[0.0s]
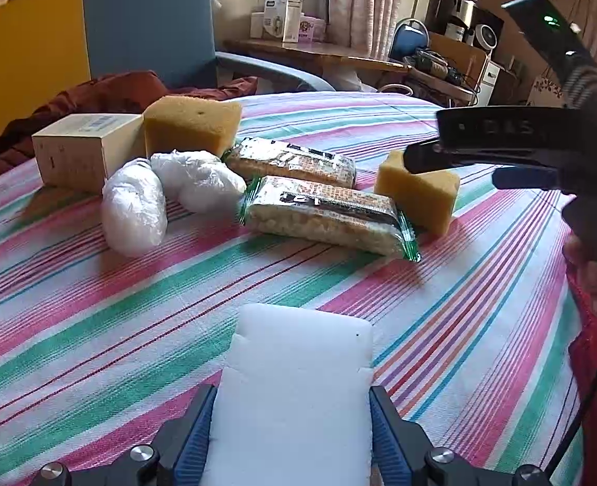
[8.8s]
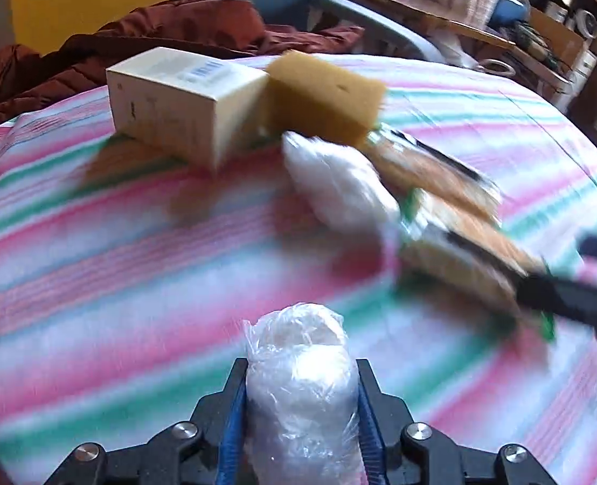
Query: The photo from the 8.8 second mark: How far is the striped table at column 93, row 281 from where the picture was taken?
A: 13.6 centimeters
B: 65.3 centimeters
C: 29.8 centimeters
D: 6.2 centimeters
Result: A
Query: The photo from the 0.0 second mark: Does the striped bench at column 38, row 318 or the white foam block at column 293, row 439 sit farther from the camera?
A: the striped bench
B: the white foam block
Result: A
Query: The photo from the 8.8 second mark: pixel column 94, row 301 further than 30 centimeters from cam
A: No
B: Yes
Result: A
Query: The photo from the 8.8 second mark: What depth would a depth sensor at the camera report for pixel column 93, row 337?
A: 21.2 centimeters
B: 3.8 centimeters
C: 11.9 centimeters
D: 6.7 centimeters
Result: C
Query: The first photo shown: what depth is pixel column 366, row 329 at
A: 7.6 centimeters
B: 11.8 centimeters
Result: B
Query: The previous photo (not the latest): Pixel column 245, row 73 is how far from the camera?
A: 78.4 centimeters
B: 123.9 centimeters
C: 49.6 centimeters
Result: A
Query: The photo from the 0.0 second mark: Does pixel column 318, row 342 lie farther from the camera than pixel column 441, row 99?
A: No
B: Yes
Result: A
